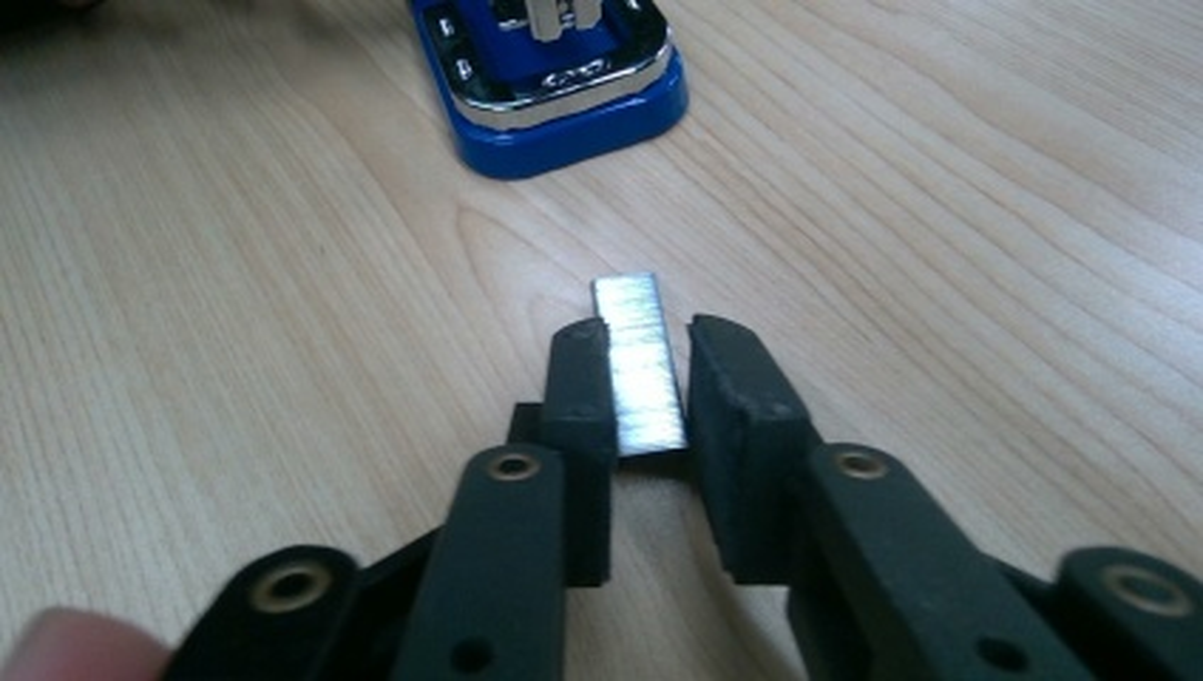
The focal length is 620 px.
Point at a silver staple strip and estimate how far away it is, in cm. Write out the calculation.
Position in the image: (625, 293)
Opposite edges: (624, 277), (654, 453)
Size in pixels = sqrt((654 - 624)**2 + (453 - 277)**2) = 179 px
Physical size ~ 2.9 cm
Distance from the camera = focal length * physical size / size in pixels = 620 * 2.9 / 179 = 10.0 cm
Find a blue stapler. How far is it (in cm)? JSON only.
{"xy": [557, 72], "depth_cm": 13.5}
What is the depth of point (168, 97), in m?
0.166
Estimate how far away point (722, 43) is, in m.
0.163
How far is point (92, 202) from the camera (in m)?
0.148
